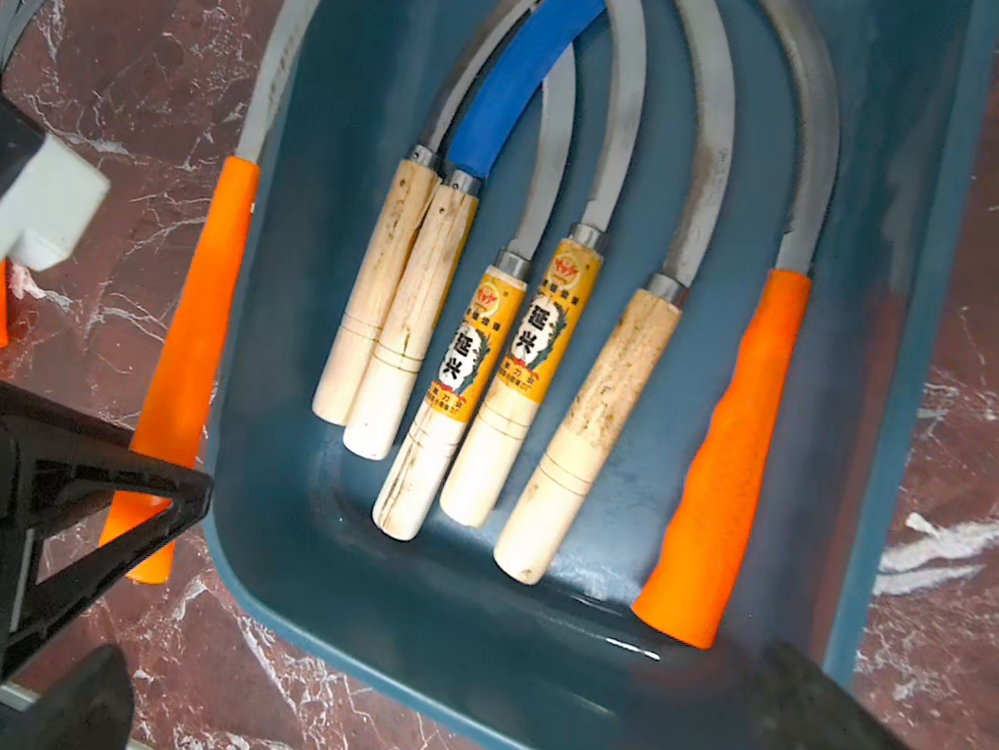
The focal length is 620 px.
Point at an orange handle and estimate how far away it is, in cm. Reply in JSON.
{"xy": [683, 599], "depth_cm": 24.8}
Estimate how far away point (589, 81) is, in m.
0.296
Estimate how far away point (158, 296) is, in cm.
39.3
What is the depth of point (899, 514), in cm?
24.2
